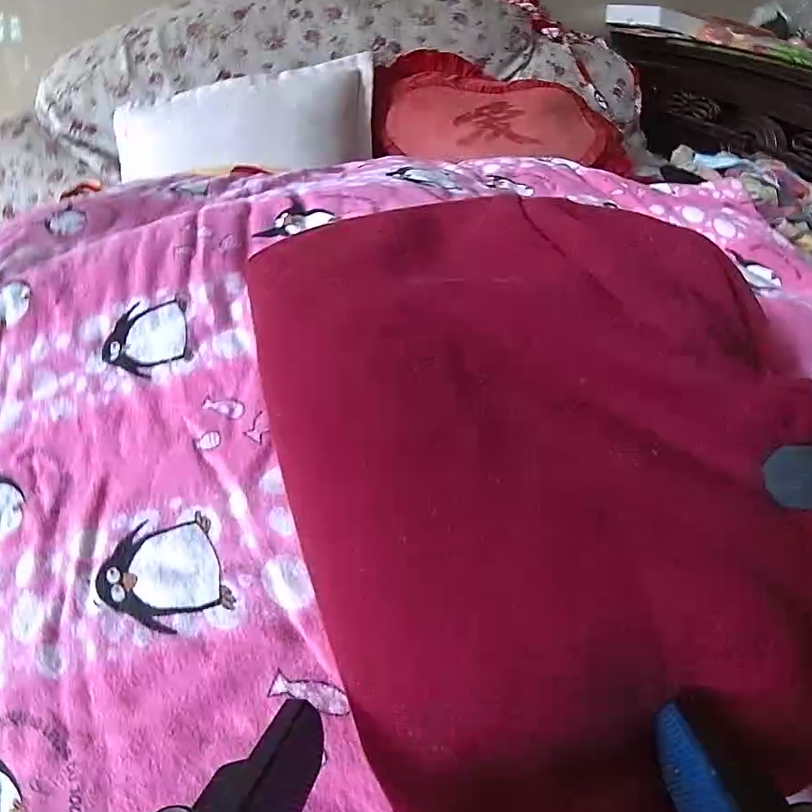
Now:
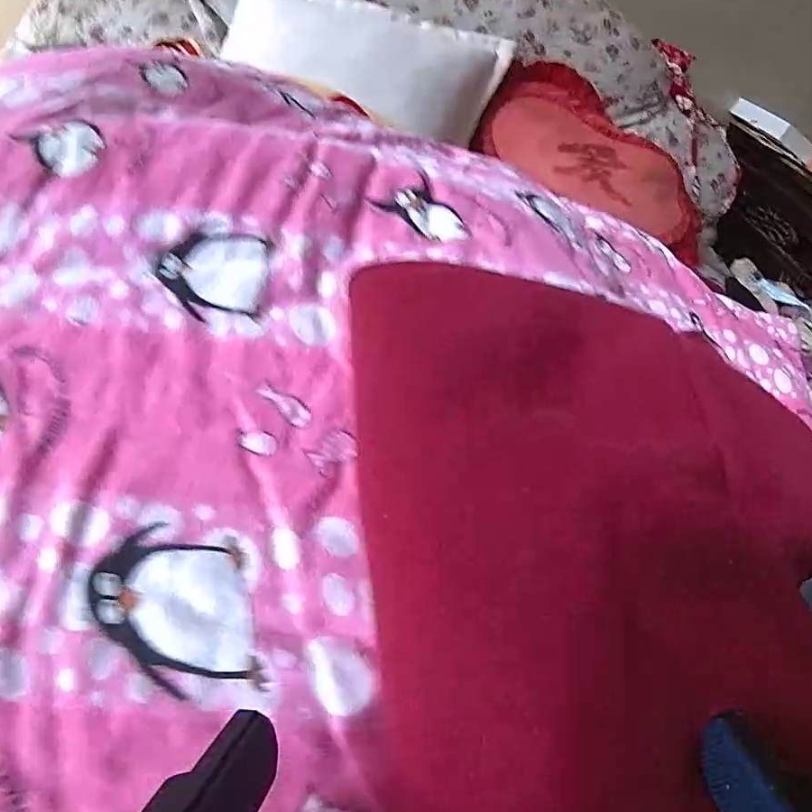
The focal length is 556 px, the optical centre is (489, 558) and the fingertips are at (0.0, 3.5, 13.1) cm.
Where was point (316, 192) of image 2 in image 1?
[205, 249]
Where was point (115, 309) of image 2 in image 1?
[83, 397]
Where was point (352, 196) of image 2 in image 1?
[236, 238]
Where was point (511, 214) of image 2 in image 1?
[379, 191]
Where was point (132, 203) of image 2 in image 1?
[69, 320]
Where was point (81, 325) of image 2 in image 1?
[61, 419]
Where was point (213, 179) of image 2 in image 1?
[124, 276]
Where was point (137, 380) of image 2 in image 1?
[112, 438]
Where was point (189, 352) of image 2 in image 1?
[144, 403]
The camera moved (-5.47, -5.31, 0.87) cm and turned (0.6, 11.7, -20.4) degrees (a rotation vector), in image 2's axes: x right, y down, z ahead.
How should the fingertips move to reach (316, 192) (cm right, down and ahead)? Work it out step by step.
In image 1: (205, 249)
Lens distortion: too large to triangulate
Estimated depth ≈ 21.0 cm
Right of the camera ≈ -8.1 cm
Down from the camera ≈ -17.2 cm
Offset = (right, down, depth) - fingertips = (-8.1, -17.2, 21.0) - (0.0, 3.5, 13.1) = (-8.1, -20.7, 7.9) cm
Is that point where the fingertips would close? no
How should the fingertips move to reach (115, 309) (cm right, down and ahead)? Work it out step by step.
In image 1: (83, 397)
Lens distortion: too large to triangulate
Estimated depth ≈ 16.2 cm
Right of the camera ≈ -14.4 cm
Down from the camera ≈ -9.6 cm
Offset = (right, down, depth) - fingertips = (-14.4, -9.6, 16.2) - (0.0, 3.5, 13.1) = (-14.4, -13.1, 3.1) cm
Is that point where the fingertips would close? no
